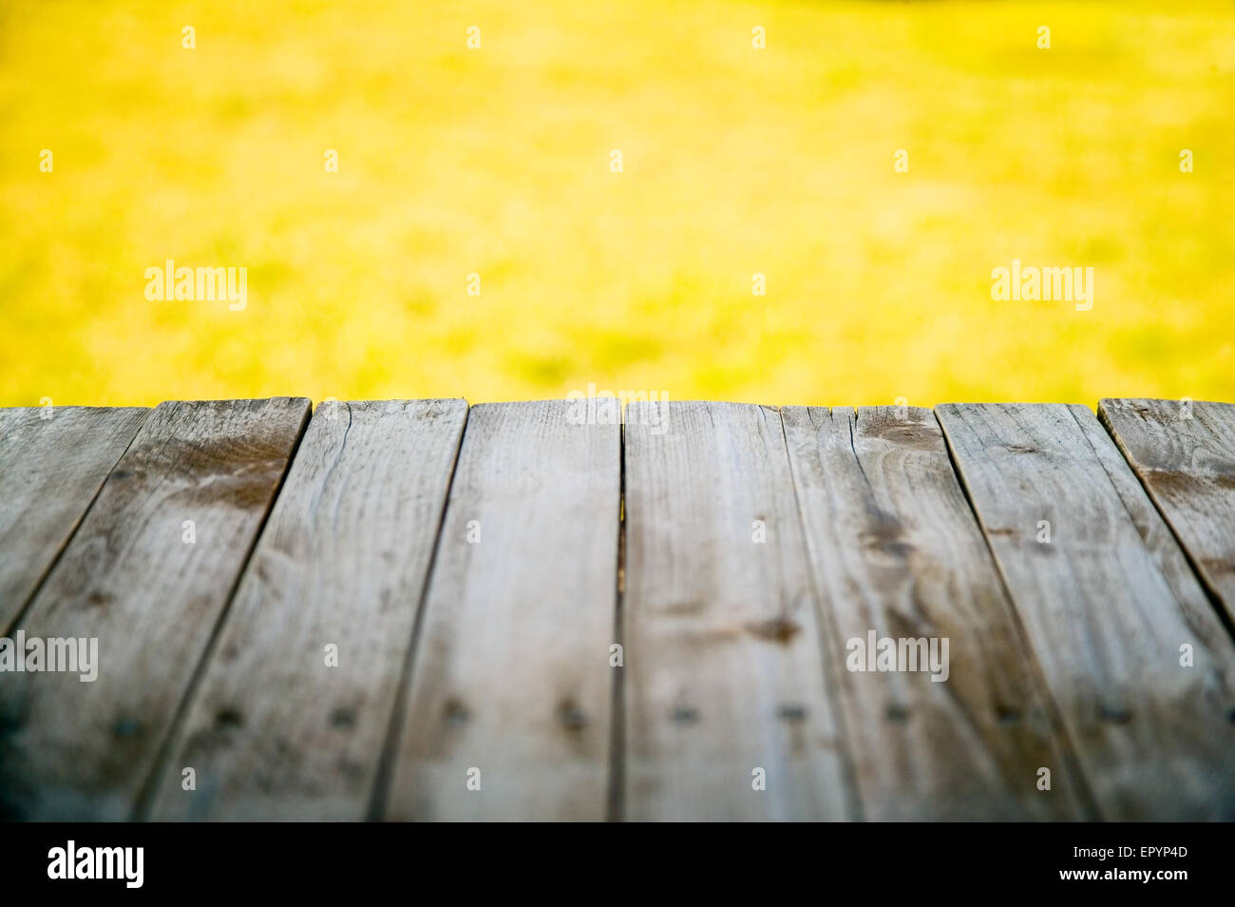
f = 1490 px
teleop here, will the wood plank at 313,605 fit between the pads at 30 centimetres open? Yes.
The wood plank at 313,605 is how far from the camera? Roughly is fine. Don't use digits. One hundred fifteen centimetres.
